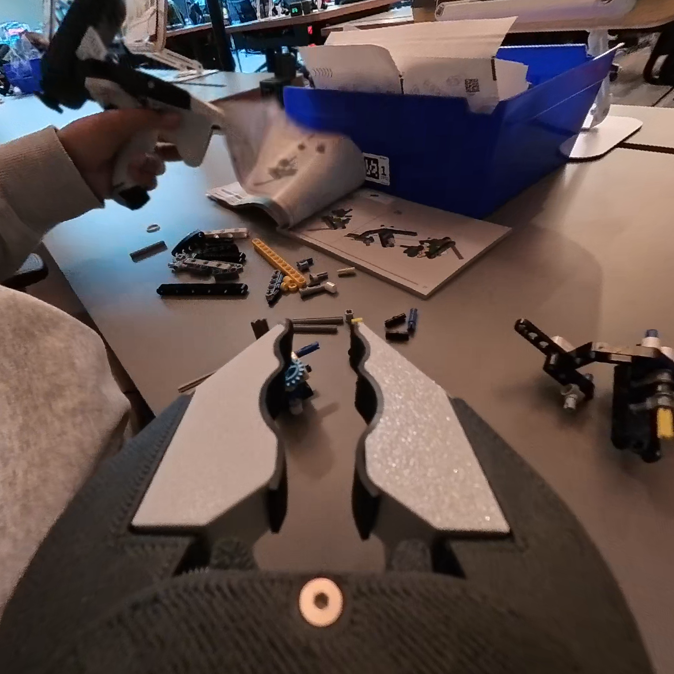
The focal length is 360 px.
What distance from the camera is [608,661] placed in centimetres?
4.7

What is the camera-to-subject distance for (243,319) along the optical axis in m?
0.289

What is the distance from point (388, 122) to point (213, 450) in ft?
1.256

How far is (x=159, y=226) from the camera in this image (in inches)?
17.33

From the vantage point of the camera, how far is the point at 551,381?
21.5cm

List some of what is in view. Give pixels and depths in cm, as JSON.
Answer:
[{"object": "open paper instruction booklet", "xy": [395, 249], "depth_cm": 33.6}, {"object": "yellow pin", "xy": [666, 424], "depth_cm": 15.9}, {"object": "long yellow beam", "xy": [278, 262], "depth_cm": 33.5}, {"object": "grey bench", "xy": [588, 262], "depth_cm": 29.6}, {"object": "blue plastic bin", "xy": [450, 147], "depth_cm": 33.6}, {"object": "blue pin", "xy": [309, 348], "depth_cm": 21.6}]

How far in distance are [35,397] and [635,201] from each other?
51.1cm

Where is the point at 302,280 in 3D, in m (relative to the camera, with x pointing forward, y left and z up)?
(0.309, 0.031, 0.047)

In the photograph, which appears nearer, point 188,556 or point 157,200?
point 188,556

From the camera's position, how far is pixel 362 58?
34.4 cm

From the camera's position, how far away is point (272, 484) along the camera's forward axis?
0.069 metres

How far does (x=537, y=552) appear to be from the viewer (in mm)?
59

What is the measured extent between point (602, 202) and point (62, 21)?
1.775 feet

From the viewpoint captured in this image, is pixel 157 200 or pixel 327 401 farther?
pixel 157 200

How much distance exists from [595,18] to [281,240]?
36.1 centimetres

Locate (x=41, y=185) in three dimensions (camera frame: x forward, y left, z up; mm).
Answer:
(335, 281, 142)

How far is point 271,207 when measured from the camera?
381 mm

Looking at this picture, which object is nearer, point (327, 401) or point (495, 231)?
point (327, 401)
